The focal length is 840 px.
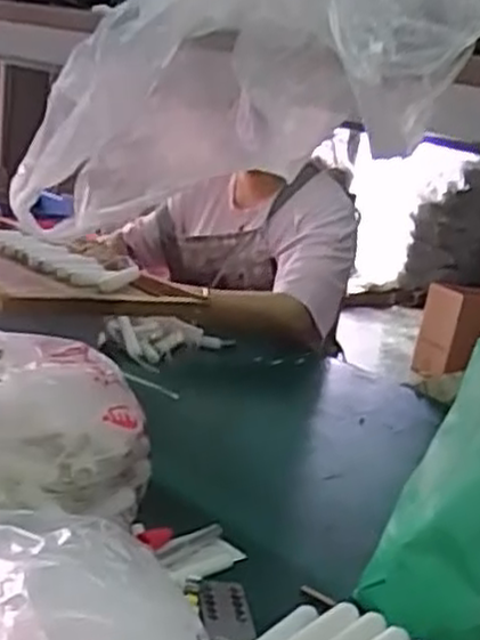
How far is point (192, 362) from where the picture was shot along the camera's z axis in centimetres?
139.4

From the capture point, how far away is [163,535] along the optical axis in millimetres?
744

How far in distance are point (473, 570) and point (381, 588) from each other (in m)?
0.09

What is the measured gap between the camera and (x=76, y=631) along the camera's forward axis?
0.45 m

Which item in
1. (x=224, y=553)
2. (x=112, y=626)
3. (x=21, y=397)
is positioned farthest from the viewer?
(x=224, y=553)

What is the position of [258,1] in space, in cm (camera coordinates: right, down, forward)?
(1.2, -18.7, 51.4)

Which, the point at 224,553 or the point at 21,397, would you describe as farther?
the point at 224,553

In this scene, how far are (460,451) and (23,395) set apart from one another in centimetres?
34.2

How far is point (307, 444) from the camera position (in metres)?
1.10

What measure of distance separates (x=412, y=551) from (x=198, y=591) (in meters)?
0.17

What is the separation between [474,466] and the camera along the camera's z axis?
0.60 meters

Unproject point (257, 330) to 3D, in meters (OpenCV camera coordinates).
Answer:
(0.030, 0.019, 1.424)

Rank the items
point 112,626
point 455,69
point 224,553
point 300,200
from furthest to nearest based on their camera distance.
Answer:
point 300,200 → point 224,553 → point 112,626 → point 455,69

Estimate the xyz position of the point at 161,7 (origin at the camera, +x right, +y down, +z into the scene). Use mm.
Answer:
(-50, -203, 570)

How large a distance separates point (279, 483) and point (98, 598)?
1.652 feet

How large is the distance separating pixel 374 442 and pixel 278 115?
0.64m

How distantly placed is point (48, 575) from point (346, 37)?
0.32m

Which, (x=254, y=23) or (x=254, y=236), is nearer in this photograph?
(x=254, y=23)

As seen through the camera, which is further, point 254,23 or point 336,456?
point 336,456

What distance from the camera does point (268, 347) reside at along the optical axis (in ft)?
4.70

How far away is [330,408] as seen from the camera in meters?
1.26

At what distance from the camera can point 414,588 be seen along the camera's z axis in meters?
0.62

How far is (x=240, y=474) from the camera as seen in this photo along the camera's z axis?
975mm
